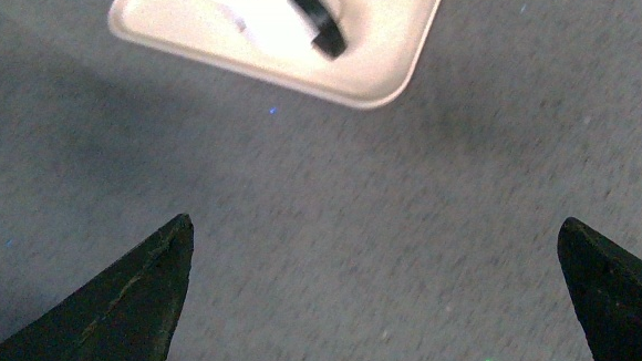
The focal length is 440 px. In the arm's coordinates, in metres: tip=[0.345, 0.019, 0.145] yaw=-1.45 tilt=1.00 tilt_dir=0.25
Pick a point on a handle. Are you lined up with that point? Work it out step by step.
Handle: pixel (329, 39)
Going straight down, the gripper lands at: (414, 307)
Error right in the image ≈ -0.047 m
Error up in the image ≈ 0.173 m
Image right, in the arm's axes = (cos(yaw), sin(yaw)) = (cos(-1.45), sin(-1.45)) = (0.121, -0.993)
Image up, in the arm's axes = (-sin(yaw), cos(yaw)) = (0.993, 0.121)
Move = error right × image right + error up × image up = -0.047 × (0.121, -0.993) + 0.173 × (0.993, 0.121) = (0.166, 0.068) m
Target = tip + move = (0.345, 0.019) + (0.166, 0.068) = (0.511, 0.087) m
Distance to move = √(0.166² + 0.068²) = 0.179 m
Lined up (within 0.02 m)? 0.179 ≥ 0.02, so no
